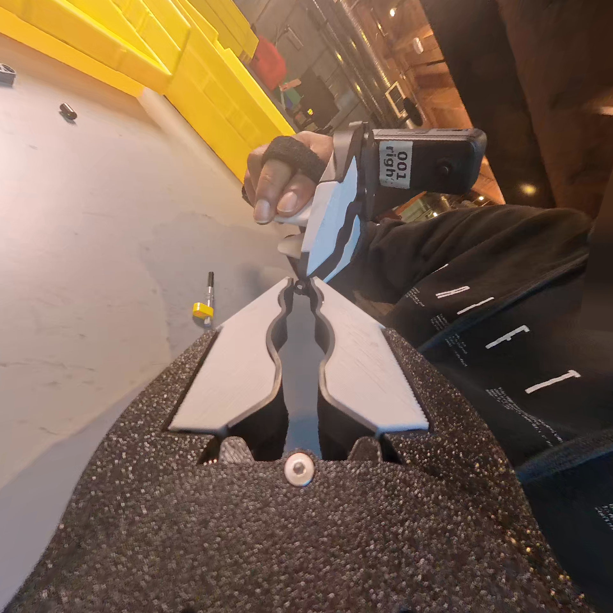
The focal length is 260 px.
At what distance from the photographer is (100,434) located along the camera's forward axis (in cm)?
11.4

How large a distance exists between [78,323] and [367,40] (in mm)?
6731

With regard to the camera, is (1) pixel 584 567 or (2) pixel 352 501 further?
(1) pixel 584 567

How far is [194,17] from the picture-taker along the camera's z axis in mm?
438

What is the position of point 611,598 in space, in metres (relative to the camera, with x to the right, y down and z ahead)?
(0.167, 0.160, 0.141)

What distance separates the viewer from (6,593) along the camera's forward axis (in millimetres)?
76

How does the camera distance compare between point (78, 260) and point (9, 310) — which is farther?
point (78, 260)

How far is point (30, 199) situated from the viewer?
149mm

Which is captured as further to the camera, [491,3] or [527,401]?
[491,3]

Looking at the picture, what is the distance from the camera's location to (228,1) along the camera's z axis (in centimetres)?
68.1

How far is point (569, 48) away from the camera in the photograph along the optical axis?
2.767 m

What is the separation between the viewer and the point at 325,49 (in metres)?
4.567

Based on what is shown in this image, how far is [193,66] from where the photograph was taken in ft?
1.185

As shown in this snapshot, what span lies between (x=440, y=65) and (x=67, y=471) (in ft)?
21.023

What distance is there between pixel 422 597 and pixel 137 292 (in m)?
0.189

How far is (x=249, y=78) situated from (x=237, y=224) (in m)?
0.402

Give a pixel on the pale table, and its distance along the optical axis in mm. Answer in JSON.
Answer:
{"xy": [83, 232], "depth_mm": 162}

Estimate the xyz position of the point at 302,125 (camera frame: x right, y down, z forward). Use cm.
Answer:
(-6.1, -298.4, 425.1)
